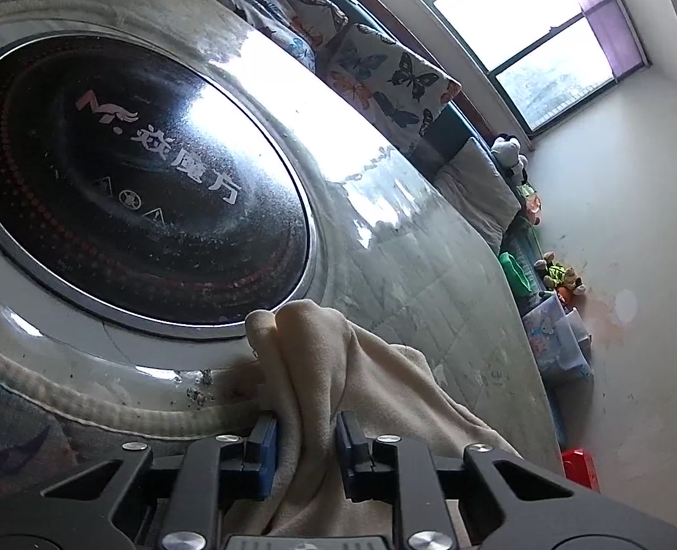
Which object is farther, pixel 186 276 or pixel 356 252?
pixel 356 252

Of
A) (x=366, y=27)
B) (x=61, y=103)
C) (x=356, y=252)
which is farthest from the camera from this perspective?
(x=366, y=27)

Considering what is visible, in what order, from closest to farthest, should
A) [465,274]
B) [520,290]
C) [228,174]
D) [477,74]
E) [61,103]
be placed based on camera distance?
[61,103] → [228,174] → [465,274] → [520,290] → [477,74]

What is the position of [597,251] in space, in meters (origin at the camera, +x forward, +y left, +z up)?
(2.215, -1.571, 0.180)

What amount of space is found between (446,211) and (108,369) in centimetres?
55.8

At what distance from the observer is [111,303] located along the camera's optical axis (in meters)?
0.144

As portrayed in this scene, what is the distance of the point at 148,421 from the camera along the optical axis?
0.128m

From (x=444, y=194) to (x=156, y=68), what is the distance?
202.2 cm

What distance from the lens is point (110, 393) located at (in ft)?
0.403

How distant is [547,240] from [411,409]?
2.725 m

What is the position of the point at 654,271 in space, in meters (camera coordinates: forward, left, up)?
(1.875, -1.775, 0.078)

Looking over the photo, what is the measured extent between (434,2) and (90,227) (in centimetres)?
289.6

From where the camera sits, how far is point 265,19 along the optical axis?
137.7 centimetres

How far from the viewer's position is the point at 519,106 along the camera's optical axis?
2826 millimetres

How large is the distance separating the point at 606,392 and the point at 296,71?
6.998ft

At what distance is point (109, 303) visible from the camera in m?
0.143

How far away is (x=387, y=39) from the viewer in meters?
1.698

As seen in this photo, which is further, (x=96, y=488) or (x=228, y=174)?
(x=228, y=174)

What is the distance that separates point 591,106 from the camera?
8.748 feet

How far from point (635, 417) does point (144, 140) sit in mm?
2250

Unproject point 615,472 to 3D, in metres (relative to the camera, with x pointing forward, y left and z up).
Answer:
(1.550, -1.375, -0.902)

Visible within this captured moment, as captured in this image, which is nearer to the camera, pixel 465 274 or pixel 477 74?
pixel 465 274

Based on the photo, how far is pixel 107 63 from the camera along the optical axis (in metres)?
0.214
